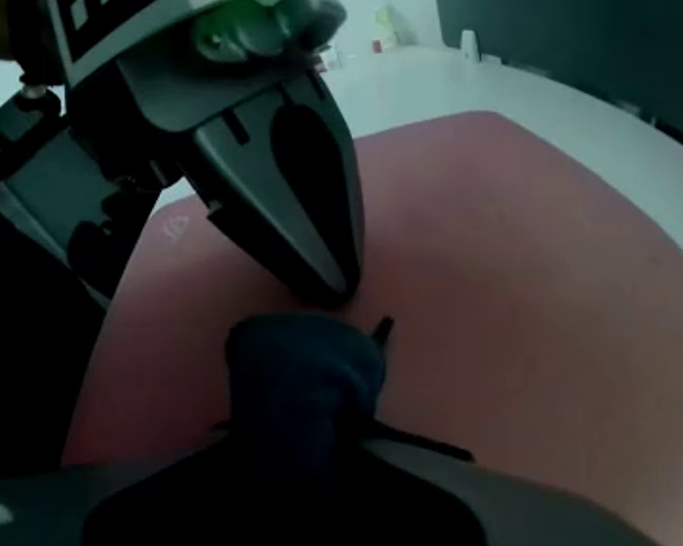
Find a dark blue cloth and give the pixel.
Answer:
(299, 377)
